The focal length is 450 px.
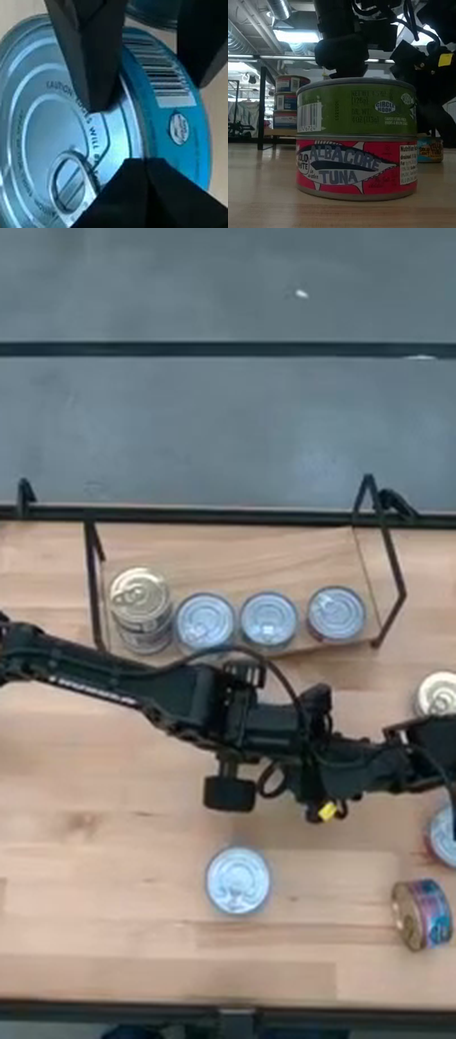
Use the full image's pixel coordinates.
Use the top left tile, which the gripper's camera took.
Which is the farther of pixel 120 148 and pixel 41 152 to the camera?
pixel 41 152

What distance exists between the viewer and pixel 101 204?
0.079 m

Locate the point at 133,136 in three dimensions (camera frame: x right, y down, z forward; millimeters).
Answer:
(5, 6, 116)

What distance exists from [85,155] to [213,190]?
69 millimetres

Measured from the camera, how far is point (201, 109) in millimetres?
127

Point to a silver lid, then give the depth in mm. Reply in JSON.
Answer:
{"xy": [73, 152], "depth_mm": 132}

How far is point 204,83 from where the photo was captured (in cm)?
13.5

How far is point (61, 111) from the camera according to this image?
0.134 m

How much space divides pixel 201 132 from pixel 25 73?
0.059m

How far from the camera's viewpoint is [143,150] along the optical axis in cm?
11.5

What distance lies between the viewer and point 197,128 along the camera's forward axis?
4.91 inches

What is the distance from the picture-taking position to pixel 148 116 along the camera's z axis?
0.380 ft

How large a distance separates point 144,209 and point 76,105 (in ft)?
0.189

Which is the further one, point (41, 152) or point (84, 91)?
point (41, 152)

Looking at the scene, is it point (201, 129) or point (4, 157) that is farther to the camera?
point (4, 157)

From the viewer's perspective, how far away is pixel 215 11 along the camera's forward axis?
0.412 feet

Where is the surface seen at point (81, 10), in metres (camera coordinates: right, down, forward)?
(-0.007, -0.021, 0.091)
